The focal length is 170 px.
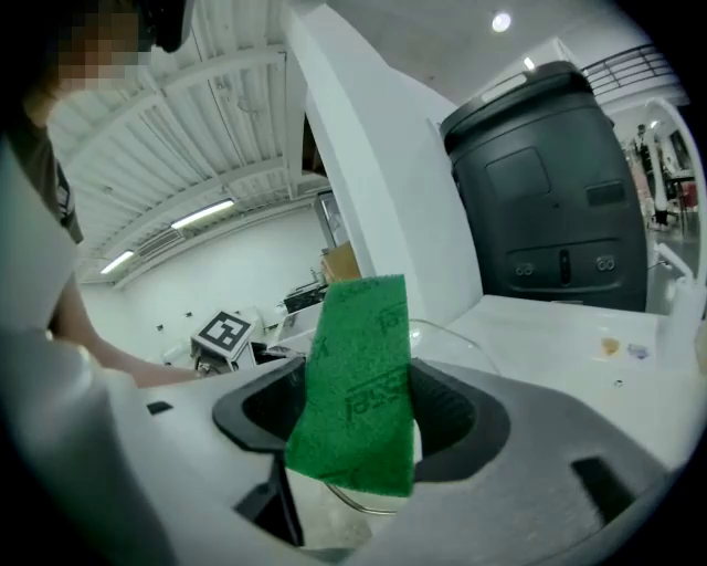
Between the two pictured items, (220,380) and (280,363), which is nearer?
(220,380)

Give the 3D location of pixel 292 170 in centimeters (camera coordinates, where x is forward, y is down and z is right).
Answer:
(247.3, -184.3, -108.4)

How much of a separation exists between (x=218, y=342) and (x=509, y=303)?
0.573 m

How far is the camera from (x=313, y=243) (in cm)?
371.9

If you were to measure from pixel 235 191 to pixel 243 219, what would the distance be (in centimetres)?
89.8

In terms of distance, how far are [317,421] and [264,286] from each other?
3.882 m

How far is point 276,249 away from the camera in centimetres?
354.6

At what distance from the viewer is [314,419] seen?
7.2 centimetres

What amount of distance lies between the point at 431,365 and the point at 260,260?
4.028 metres

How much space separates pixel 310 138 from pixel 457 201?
103.65 inches

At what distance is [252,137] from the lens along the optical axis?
1576 millimetres

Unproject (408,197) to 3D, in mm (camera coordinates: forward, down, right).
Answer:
(353, -186, 121)

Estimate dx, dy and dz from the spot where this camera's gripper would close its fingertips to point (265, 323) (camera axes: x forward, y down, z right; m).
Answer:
(3.243, 0.938, -1.968)

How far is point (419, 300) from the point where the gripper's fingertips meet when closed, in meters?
0.317

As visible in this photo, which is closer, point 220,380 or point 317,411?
point 220,380

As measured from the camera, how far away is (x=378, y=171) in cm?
34.2

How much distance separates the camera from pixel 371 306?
105mm

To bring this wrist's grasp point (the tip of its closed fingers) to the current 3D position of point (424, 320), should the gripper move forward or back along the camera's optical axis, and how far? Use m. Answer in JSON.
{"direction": "forward", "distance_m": 0.277}

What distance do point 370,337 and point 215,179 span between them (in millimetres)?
3260

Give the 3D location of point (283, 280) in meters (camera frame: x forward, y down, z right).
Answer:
(3.511, 0.042, -1.591)

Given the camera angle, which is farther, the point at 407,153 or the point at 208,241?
the point at 208,241

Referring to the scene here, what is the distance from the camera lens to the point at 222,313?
20.3cm

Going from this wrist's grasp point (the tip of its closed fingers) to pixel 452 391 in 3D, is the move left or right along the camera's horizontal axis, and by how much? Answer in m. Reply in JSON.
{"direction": "right", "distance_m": 0.044}

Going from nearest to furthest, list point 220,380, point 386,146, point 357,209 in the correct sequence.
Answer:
point 220,380, point 386,146, point 357,209

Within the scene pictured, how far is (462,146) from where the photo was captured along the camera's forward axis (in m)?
0.377

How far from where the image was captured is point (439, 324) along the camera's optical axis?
38.7 centimetres

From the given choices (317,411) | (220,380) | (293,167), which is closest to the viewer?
(220,380)
